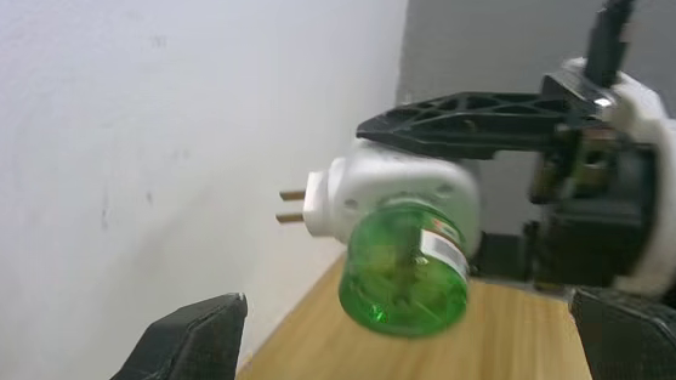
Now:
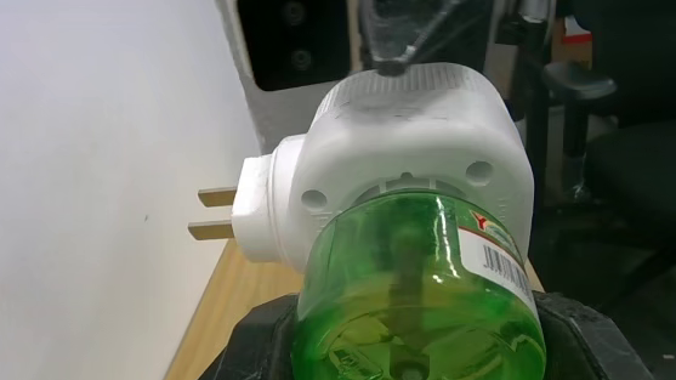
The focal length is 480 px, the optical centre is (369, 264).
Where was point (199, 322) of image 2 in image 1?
[281, 331]
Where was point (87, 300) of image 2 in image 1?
[214, 284]
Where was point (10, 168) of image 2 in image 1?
[210, 161]
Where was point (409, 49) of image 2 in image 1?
moved
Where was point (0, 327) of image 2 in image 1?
[153, 287]
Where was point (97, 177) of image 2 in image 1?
[260, 184]
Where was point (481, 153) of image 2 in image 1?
moved
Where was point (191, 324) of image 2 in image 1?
[273, 330]
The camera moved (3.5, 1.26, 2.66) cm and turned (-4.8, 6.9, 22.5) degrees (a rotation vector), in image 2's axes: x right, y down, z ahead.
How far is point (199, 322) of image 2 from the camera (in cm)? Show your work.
Same point in image 1: (281, 331)
Lens distortion: small
With the camera's turn undone = (281, 331) rotated by (4.8, -6.9, -22.5) degrees = (248, 333)
Disparity in x = 248 − 199 = 49 px
Pixels from centre = 248 − 369 = -121 px
Depth = (focal length × move right − pixels from centre × move ahead) / disparity = (480 × 3.5 − (-121) × 2.66) / 49 = (1680 − (-321.86)) / 49 = 2001.86 / 49 = 40.9 cm
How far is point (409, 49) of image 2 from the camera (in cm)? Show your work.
Same point in image 1: it moved, so can't triangulate
Depth by eye ≈ 8.4 cm
